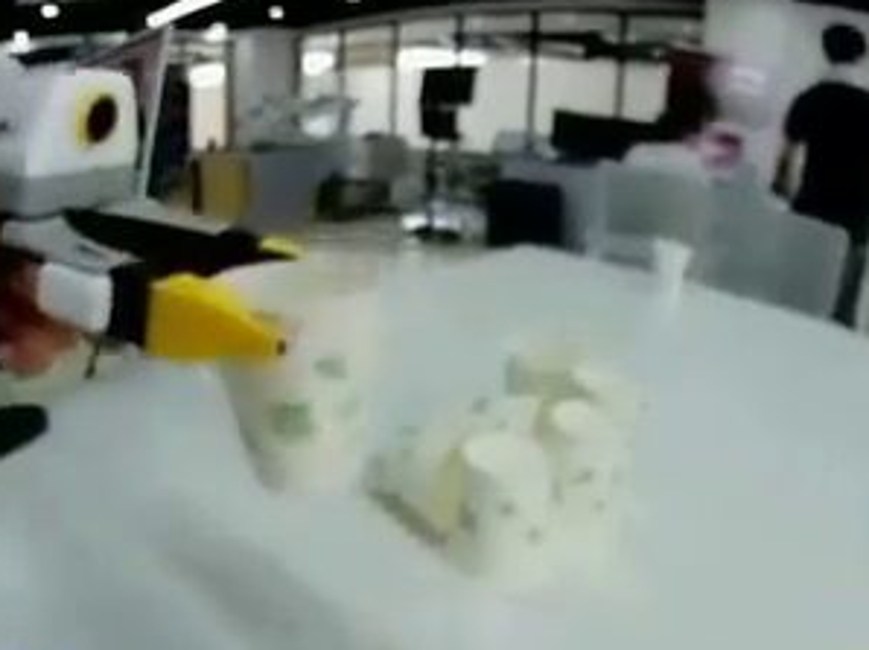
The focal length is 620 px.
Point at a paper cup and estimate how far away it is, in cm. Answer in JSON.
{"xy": [301, 403], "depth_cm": 22.6}
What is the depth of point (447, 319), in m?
0.838
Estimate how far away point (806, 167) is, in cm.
201.9
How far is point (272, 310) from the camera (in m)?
0.208
